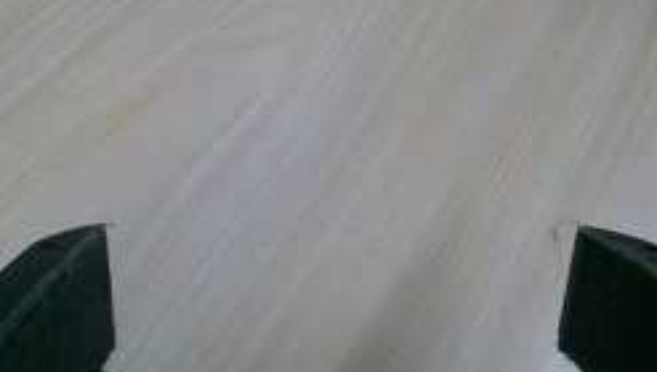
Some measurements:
Q: Distance between the spot at pixel (x=421, y=240) and the spot at pixel (x=464, y=336) please
I need it in cm. Format: JSON
A: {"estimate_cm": 2.8}
Q: camera to the spot at pixel (x=198, y=147) distance pls
I need it in cm. Format: JSON
A: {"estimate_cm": 17.0}
Q: What depth would a depth sensor at the camera report for the spot at pixel (x=469, y=112) (cm)? Format: JSON
A: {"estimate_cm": 18.6}
Q: What's the z-distance of the spot at pixel (x=464, y=336) from the camera (cm)? Format: JSON
A: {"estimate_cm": 14.8}
Q: I want to know how far the spot at pixel (x=392, y=264) is from the camera. I need it in cm. Format: JSON
A: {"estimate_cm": 15.6}
Q: camera to the spot at pixel (x=421, y=240) distance pls
I need it in cm. Format: JSON
A: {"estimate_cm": 16.1}
Q: What's the z-distance of the spot at pixel (x=230, y=325) from the camera (cm)? Format: JSON
A: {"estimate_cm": 14.3}
Q: Tell me the distance from the viewpoint to the spot at pixel (x=232, y=213). I need it in cm. Format: JSON
A: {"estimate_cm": 15.9}
